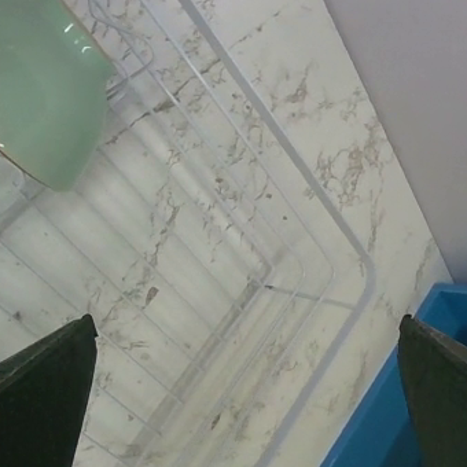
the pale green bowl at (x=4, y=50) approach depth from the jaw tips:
14.3 cm
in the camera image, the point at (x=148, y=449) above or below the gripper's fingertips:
below
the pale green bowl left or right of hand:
left
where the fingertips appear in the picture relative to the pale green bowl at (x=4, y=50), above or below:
below
